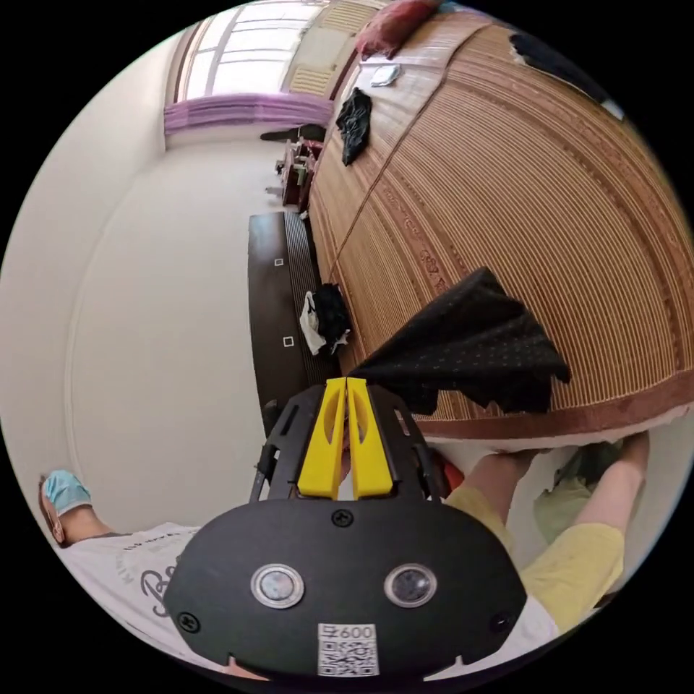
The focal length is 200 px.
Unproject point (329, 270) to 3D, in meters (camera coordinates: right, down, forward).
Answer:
(-0.143, -0.608, 1.375)

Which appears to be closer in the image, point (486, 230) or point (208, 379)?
point (486, 230)

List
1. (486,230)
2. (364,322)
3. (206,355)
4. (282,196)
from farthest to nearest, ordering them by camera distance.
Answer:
(282,196) > (206,355) > (364,322) > (486,230)

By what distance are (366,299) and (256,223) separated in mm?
1783

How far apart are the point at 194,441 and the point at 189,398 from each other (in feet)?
1.067

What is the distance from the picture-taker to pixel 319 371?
158.2cm

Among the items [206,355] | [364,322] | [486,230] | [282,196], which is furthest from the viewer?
[282,196]

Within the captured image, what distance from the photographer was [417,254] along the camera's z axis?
577mm

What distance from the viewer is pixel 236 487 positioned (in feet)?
3.918

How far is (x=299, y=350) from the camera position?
5.204 feet

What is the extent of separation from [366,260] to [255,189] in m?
2.343

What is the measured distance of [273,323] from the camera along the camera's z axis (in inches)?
62.81

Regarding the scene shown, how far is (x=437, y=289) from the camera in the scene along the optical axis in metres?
0.534

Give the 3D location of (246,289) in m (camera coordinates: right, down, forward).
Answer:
(-0.915, -0.589, 1.619)

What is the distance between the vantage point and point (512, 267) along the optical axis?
0.317 metres

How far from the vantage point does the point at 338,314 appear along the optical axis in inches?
40.23

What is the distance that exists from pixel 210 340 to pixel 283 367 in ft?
2.140

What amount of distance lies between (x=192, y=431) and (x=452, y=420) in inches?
65.33

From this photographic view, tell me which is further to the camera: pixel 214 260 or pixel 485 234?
pixel 214 260

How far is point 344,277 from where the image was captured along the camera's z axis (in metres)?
1.129

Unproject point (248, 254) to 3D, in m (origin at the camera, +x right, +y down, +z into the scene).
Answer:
(-0.973, -0.974, 1.685)

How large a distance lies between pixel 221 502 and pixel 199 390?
0.890 m

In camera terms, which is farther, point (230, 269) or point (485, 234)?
point (230, 269)
